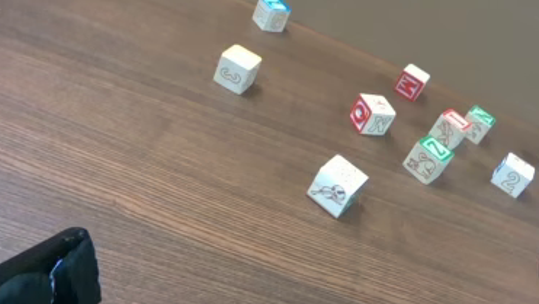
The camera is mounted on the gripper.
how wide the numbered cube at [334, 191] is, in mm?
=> Approx. 33mm
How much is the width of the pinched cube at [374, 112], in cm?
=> Approx. 4.0cm
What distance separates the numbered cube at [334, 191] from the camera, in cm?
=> Approx. 34.7cm
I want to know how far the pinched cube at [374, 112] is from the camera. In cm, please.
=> Approx. 45.1cm
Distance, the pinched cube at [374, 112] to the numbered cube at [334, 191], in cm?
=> Approx. 12.3cm
